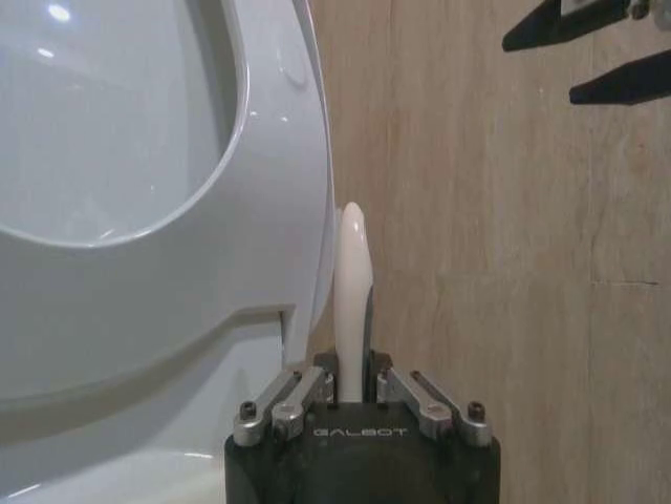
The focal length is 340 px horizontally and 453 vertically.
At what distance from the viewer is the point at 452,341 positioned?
1.913 ft

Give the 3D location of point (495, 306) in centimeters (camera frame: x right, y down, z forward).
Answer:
(24.9, 5.7, 53.7)

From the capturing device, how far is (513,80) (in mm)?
522

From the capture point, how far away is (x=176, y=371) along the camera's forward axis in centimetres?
23.5

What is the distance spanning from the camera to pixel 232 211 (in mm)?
227

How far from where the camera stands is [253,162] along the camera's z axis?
24.1 centimetres

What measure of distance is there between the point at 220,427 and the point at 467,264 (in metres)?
0.45

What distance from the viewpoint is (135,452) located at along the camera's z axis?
0.22 metres

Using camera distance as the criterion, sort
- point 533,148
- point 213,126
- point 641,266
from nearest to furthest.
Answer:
point 213,126 → point 641,266 → point 533,148

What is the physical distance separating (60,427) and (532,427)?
555 mm

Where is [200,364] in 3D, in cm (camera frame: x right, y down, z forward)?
(-10.0, 5.8, 24.6)

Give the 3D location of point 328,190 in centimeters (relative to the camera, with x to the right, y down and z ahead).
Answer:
(-0.9, -4.5, 30.7)

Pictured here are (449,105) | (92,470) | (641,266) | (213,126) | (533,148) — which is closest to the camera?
(92,470)

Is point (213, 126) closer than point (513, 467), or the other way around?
point (213, 126)

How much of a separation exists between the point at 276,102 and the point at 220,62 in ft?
0.20

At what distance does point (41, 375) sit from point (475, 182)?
0.56m

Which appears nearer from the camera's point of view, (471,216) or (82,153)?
(82,153)

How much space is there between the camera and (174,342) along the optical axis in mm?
220

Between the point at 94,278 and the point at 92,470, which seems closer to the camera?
the point at 94,278

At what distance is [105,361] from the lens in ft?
0.63

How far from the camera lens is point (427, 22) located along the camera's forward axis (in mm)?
622

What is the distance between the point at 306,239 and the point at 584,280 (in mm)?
405

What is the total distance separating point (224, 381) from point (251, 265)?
72 millimetres
